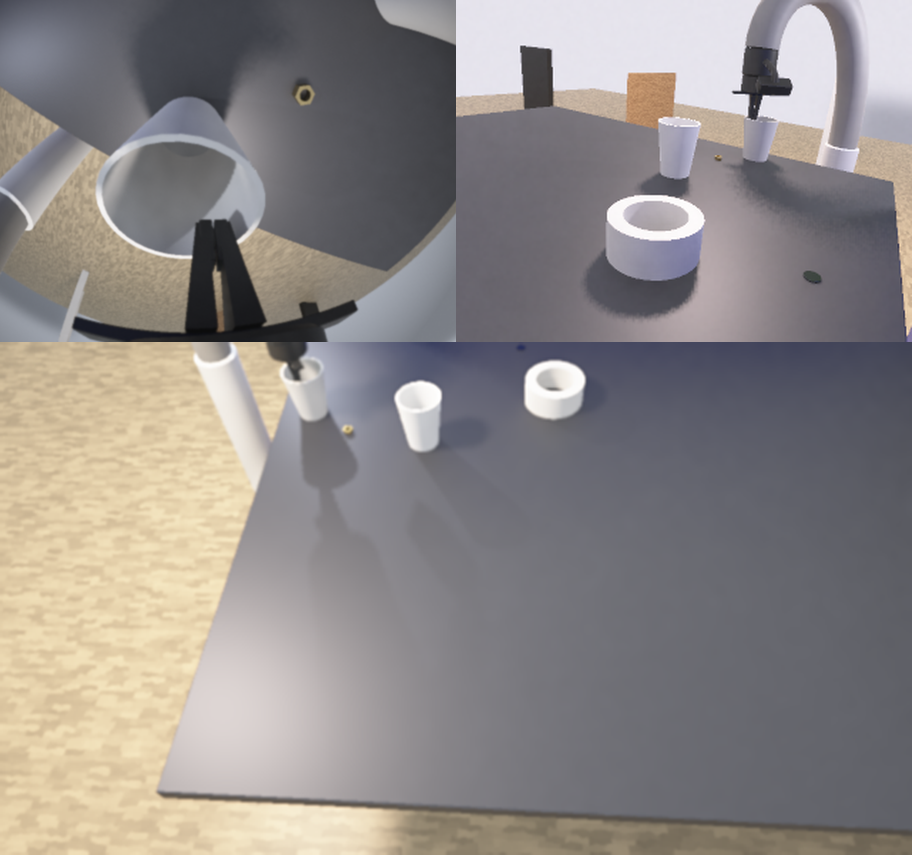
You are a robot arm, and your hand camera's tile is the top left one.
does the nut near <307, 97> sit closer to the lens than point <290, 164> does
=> Yep
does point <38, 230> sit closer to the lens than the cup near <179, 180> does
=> Nope
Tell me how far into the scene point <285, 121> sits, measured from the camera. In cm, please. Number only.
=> 17.9
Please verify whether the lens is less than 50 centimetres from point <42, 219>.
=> Nope
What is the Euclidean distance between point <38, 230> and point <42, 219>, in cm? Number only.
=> 20.1
